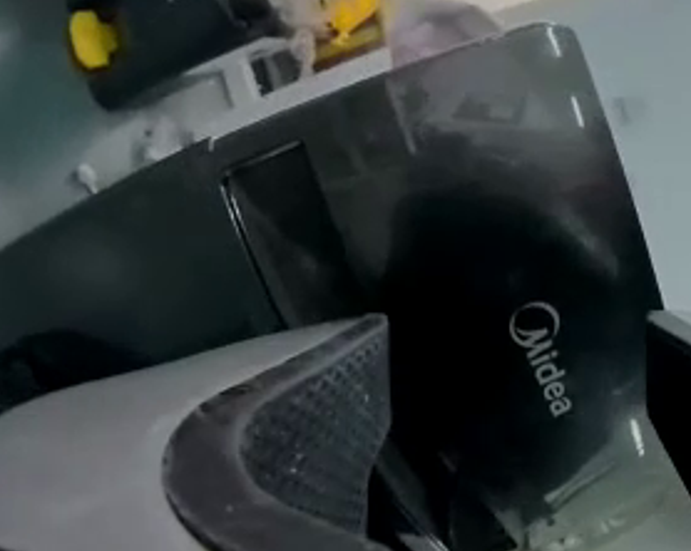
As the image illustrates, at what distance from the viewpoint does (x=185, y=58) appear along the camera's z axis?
0.674m

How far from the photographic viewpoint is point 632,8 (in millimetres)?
589

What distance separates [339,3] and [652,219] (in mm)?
1025

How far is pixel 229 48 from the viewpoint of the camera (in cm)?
63.2

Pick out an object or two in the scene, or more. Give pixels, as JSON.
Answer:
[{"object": "drawer", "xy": [274, 227]}]

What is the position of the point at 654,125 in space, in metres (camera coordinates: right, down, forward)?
(0.818, -0.361, 0.724)

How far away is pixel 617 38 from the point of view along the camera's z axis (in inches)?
25.56

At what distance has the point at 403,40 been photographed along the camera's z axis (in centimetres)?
31.1

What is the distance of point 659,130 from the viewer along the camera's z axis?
2.380 ft

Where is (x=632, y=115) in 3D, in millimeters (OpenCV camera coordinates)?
(745, -390, 735)

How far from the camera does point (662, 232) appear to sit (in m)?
0.862

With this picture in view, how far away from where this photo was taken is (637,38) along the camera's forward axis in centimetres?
62.8
